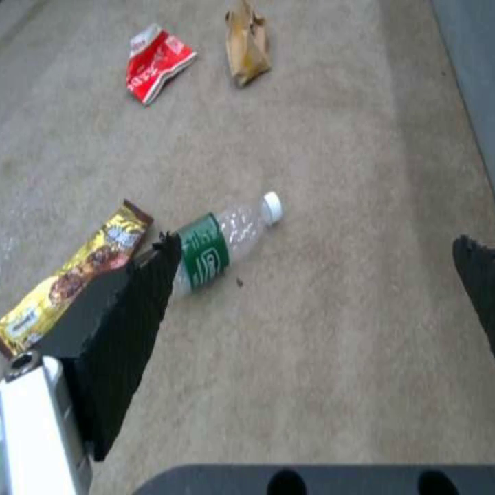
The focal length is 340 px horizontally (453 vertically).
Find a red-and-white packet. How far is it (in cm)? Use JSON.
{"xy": [159, 56], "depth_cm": 71.9}
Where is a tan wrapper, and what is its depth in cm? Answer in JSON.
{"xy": [248, 57], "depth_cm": 65.7}
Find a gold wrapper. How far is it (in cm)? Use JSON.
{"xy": [115, 241], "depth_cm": 47.7}
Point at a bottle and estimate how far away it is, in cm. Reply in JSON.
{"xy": [218, 241], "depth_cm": 40.9}
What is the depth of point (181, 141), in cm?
60.2
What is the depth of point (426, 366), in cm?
36.7
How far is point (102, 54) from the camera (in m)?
0.795
